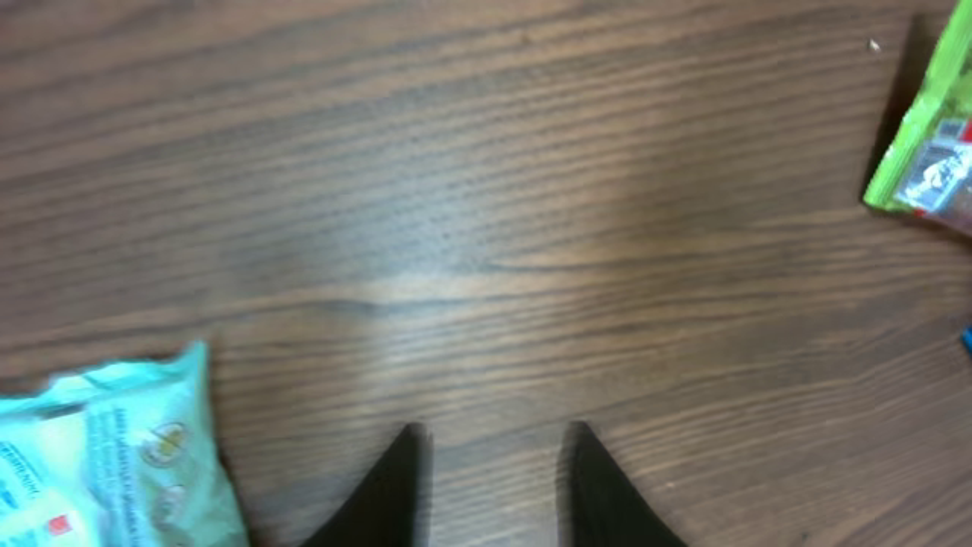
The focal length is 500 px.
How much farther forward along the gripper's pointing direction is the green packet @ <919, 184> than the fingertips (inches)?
Roughly 7.5 inches.
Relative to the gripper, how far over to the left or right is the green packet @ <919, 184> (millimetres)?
Right: 235 millimetres.
